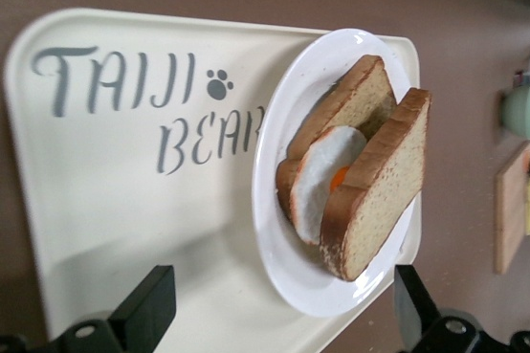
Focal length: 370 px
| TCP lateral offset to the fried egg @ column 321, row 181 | 1.9 cm to the right |
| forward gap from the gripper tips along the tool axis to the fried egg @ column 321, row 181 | 10.4 cm |
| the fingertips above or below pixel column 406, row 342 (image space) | above |
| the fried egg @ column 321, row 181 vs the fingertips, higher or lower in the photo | higher |
